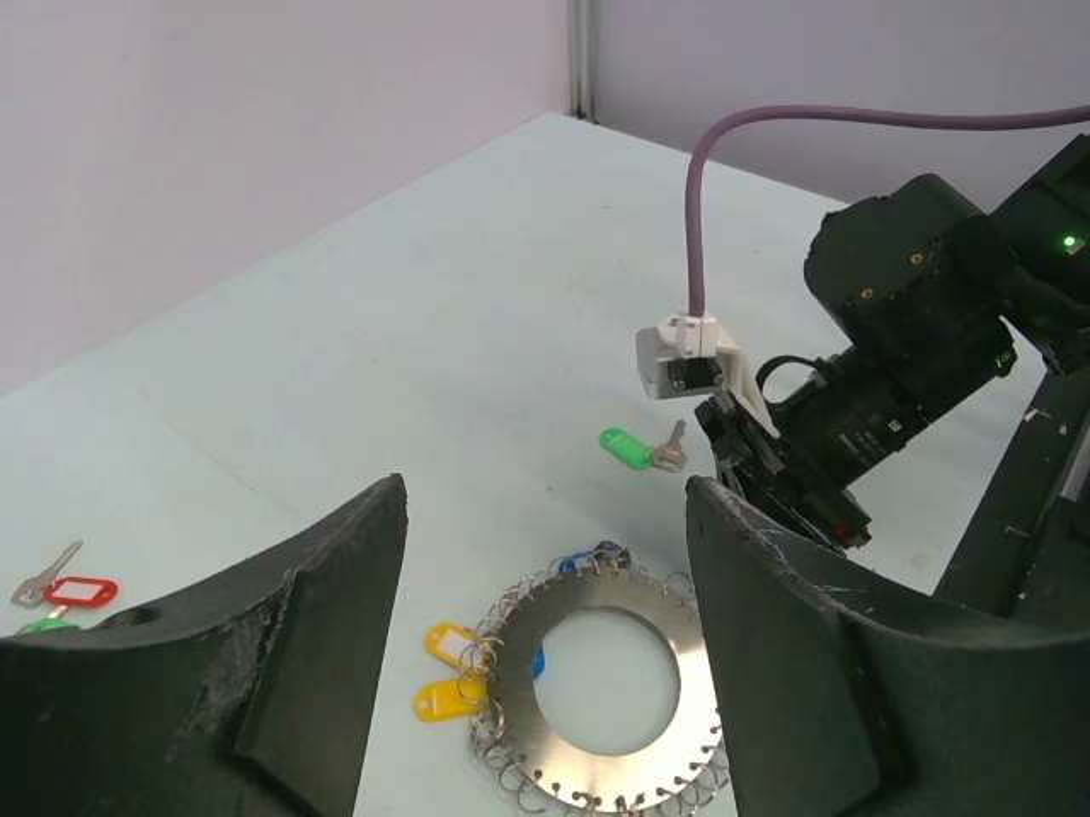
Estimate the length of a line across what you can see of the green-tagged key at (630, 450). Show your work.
Physical size ~ 4.6 cm
Opposite edges: (601, 433), (651, 463)
Apparent size = sqrt((651 - 601)**2 + (463 - 433)**2) = 58 px
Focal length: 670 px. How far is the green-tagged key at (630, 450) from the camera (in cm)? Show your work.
Distance from the camera = focal length * physical size / apparent size = 670 * 4.6 / 58 = 53.1 cm
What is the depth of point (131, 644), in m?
0.056
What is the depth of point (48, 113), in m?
0.523
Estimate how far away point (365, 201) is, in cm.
79.2
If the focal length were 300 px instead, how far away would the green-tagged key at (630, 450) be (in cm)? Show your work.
Distance from the camera = focal length * physical size / apparent size = 300 * 4.6 / 58 = 23.8 cm
